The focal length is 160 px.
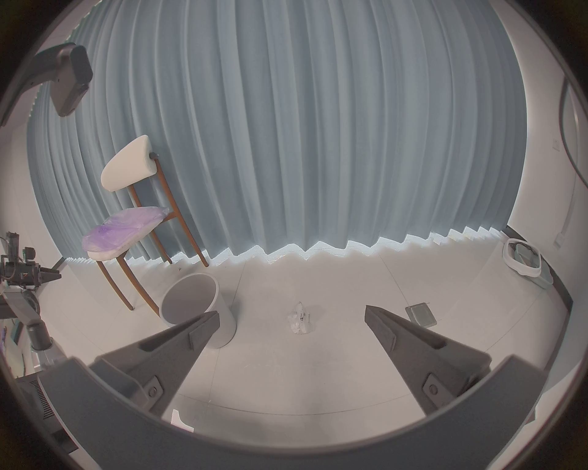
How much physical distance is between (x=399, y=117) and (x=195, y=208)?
111.5 cm

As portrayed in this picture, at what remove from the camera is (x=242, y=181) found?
0.76m

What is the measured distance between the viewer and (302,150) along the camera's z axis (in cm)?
64.6

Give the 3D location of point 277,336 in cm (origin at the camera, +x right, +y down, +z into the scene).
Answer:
(-6.3, 39.0, 55.0)

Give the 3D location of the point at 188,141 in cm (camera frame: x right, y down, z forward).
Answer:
(-51.2, -45.8, 61.2)

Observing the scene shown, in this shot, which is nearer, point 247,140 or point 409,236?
point 247,140

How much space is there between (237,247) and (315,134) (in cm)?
74.0

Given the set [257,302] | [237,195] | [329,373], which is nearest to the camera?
[329,373]

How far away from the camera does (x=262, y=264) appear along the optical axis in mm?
911

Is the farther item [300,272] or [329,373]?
[300,272]

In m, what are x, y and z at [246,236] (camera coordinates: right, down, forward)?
(-0.284, 0.004, 0.942)

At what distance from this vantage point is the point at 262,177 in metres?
0.72

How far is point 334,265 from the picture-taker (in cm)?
85.2

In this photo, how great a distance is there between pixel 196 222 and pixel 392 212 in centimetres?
112.1

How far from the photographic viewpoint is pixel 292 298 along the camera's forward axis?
2.283 feet

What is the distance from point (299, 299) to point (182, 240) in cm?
83.1

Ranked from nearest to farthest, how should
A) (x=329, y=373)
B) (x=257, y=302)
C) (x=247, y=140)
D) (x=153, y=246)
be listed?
(x=329, y=373) → (x=247, y=140) → (x=257, y=302) → (x=153, y=246)

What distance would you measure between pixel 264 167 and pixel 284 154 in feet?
0.37

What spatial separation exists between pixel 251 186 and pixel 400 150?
75.2cm

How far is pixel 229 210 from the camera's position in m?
0.80

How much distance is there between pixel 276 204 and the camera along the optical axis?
32.20 inches

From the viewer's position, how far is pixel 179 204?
0.74 m

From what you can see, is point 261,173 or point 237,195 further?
point 237,195
